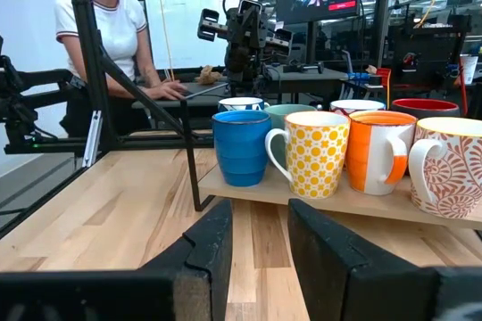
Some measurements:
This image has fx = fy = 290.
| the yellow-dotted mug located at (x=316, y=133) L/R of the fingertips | right |
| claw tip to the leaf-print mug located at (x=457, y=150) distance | 0.30 m |
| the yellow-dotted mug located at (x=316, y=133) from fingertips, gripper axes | right by 0.09 m, down by 0.04 m, forward by 0.25 m |
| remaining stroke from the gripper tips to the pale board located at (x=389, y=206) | 0.23 m |
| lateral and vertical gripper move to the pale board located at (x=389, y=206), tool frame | right by 0.19 m, down by 0.13 m |
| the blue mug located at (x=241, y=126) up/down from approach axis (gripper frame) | down by 0.04 m |
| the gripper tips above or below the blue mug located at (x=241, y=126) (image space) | below |
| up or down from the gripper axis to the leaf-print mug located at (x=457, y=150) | down |
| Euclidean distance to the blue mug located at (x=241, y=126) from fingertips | 0.29 m |
